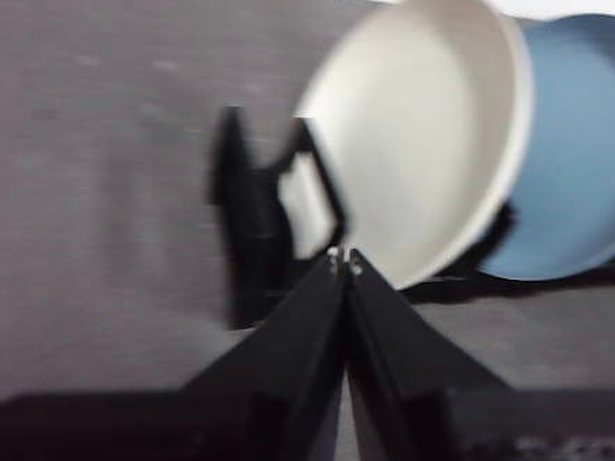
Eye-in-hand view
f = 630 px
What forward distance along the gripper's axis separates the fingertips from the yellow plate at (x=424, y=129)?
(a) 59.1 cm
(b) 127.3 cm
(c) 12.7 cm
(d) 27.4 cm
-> (d) 27.4 cm
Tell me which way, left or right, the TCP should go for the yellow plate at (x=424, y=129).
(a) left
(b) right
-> (b) right
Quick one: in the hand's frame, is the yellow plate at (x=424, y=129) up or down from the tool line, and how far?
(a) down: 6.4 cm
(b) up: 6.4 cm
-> (a) down: 6.4 cm
